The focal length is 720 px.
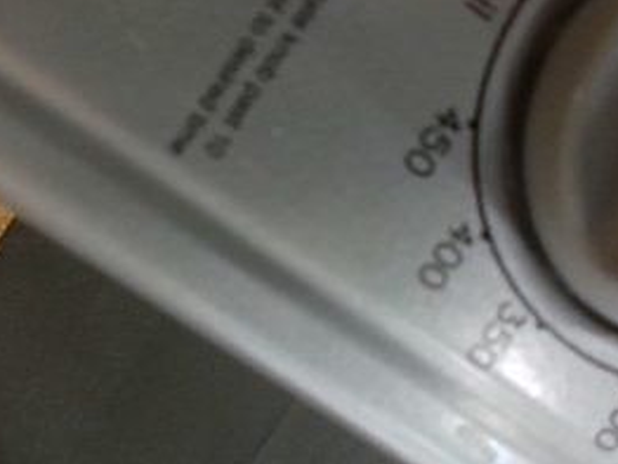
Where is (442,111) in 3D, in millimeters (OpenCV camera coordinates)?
(11, -10, 60)

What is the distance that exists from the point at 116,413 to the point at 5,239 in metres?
0.119

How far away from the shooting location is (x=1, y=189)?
59 mm

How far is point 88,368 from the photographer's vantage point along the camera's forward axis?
16.32 inches

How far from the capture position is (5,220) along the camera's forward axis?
407 millimetres

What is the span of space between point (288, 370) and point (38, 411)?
39.9 cm

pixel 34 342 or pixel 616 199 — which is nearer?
pixel 616 199

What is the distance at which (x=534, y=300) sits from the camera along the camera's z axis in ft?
0.205

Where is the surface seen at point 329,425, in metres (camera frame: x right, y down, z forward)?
(0.011, 0.107, 0.402)

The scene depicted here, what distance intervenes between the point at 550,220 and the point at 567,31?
1.5 cm

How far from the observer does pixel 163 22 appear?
5.8 centimetres

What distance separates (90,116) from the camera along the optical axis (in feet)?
0.190

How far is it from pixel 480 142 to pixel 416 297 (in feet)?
0.046

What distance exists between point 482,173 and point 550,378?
0.063 ft

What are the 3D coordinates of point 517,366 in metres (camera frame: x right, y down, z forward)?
(0.018, 0.012, 0.063)

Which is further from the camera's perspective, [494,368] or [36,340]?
[36,340]

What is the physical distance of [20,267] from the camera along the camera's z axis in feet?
1.370

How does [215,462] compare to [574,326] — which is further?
[215,462]

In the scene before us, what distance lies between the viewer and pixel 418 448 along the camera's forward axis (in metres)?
0.064

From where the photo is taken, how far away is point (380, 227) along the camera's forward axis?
0.198 feet

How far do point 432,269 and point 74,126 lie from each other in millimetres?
32
